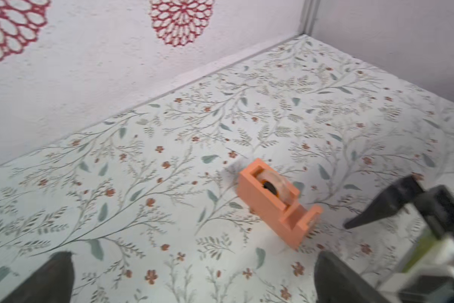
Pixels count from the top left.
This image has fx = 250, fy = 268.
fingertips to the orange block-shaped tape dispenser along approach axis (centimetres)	20
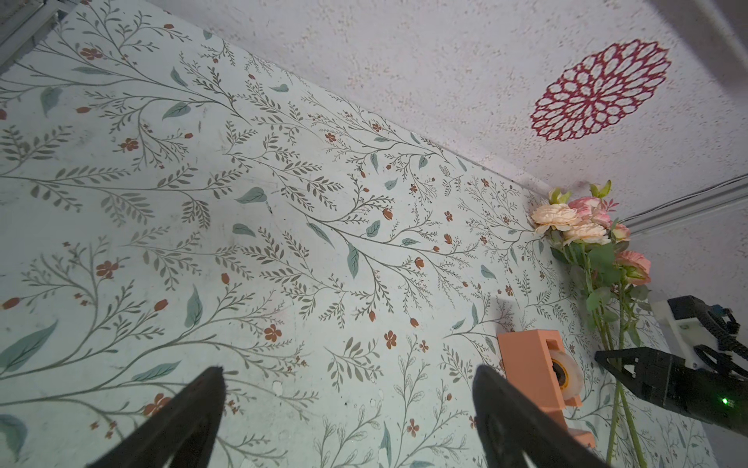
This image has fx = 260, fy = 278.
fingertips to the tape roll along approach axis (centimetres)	14
